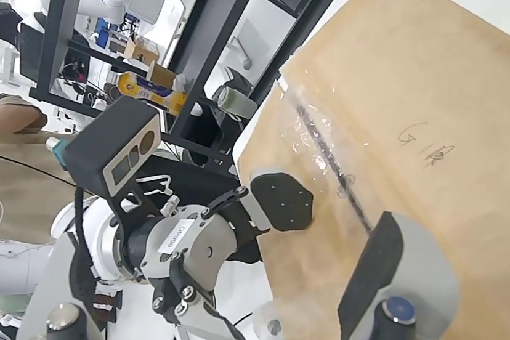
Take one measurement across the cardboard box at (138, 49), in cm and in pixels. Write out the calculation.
Actual span: about 16.8 cm
Edges: (126, 45), (158, 56)
Apparent span = sqrt((158 - 126)^2 + (56 - 45)^2) = 34 px
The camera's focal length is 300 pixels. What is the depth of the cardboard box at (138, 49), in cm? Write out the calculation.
Distance from the camera = focal length * actual span / apparent span = 300 * 16.8 / 34 = 148.2 cm
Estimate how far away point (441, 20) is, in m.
0.18
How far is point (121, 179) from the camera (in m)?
0.20
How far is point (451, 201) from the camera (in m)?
0.15
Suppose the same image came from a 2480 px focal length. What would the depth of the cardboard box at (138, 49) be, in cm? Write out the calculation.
Distance from the camera = focal length * actual span / apparent span = 2480 * 16.8 / 34 = 1225.4 cm
